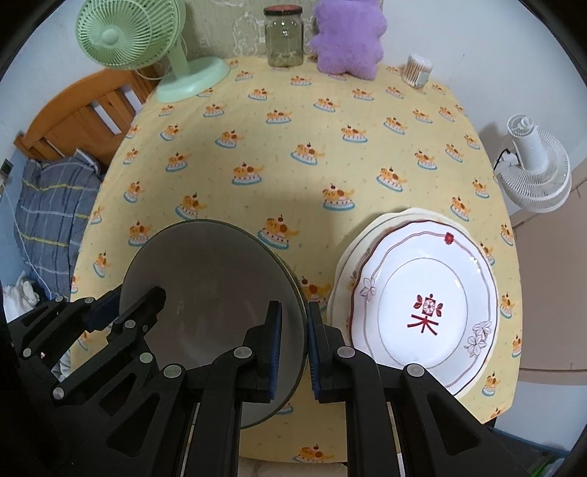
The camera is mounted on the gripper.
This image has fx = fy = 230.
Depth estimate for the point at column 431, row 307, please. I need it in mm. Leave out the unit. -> 193
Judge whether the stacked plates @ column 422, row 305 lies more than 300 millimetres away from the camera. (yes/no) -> No.
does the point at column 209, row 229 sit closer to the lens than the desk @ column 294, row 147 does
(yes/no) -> Yes.
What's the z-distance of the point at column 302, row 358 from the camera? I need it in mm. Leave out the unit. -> 103
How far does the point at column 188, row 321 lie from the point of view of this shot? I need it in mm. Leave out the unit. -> 150
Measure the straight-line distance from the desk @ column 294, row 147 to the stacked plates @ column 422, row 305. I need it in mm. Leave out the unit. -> 246
